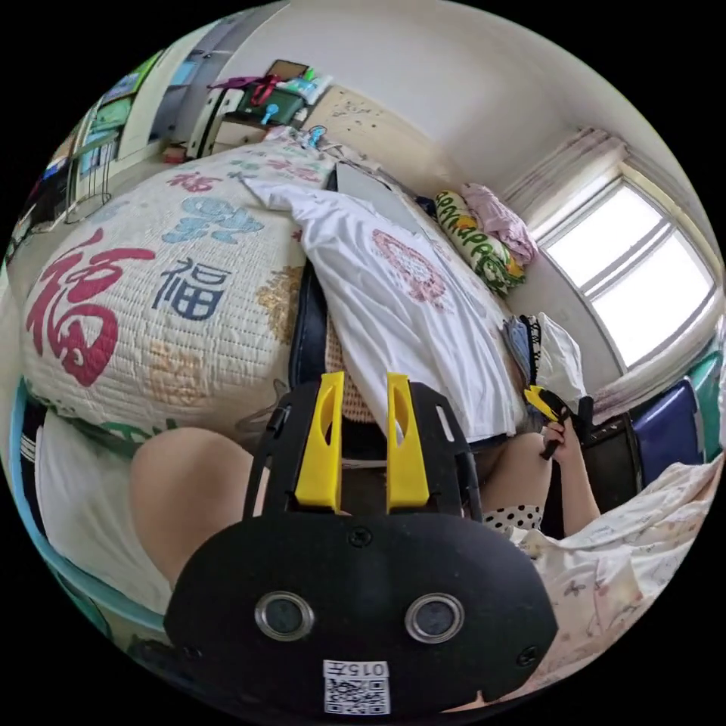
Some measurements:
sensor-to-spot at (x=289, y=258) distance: 39.3 cm.
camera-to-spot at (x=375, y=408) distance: 31.6 cm.
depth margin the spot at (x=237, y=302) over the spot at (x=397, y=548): 22.6 cm.
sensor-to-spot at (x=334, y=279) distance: 37.8 cm.
